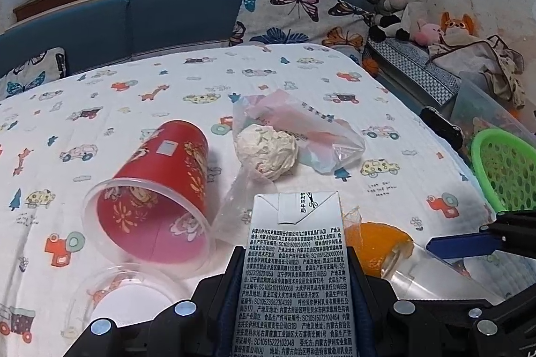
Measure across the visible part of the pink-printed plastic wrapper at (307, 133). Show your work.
Real size ≈ 13.2 cm
Edge pixels: (234, 103), (361, 156)
Apparent size = √((361 - 234)² + (156 - 103)²) = 138 px
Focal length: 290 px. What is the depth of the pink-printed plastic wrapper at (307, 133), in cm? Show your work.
Depth = focal length × real size / apparent size = 290 × 13.2 / 138 = 27.7 cm
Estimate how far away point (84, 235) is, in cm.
19.9
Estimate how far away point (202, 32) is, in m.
1.036
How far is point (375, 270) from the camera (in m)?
0.169
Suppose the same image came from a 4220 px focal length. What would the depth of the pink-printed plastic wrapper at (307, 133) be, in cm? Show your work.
Depth = focal length × real size / apparent size = 4220 × 13.2 / 138 = 403.7 cm
